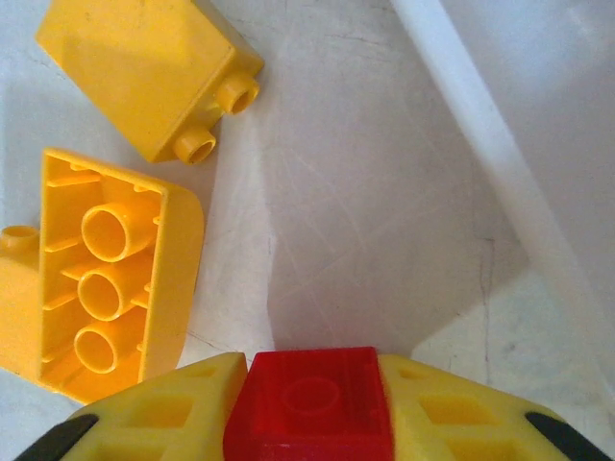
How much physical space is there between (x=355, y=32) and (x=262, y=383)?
0.078 meters

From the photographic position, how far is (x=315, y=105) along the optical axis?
85 mm

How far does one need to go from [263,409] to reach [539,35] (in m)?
0.090

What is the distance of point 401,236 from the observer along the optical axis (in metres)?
0.088

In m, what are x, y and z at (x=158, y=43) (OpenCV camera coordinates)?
(-0.029, -0.038, 0.075)

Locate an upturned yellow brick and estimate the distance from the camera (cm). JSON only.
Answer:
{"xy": [106, 279], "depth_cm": 8.9}

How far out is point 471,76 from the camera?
0.249 feet

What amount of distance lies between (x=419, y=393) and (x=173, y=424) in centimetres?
4.7

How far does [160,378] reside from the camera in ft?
0.250

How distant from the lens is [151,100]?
79 mm

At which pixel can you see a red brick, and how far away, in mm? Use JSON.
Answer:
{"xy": [309, 413], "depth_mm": 73}

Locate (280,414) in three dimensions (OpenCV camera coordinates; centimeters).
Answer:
(-0.4, 3.6, 7.3)

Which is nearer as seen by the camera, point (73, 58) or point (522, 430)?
point (522, 430)

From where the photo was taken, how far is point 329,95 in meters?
0.084

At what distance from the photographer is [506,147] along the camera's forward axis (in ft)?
0.254

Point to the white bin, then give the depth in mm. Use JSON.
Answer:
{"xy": [480, 126], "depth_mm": 78}

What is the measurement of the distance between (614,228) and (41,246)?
126mm

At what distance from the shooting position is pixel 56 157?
8.1 cm

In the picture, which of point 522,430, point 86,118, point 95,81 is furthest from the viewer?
point 86,118

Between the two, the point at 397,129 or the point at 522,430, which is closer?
the point at 522,430
